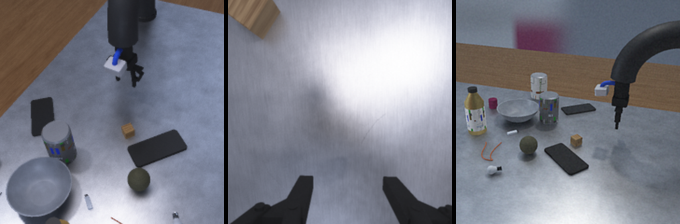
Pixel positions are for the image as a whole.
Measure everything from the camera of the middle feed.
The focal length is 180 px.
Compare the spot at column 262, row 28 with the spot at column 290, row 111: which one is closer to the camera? the spot at column 262, row 28
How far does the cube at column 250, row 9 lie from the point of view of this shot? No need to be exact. about 13 cm
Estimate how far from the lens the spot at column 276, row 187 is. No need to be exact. about 18 cm
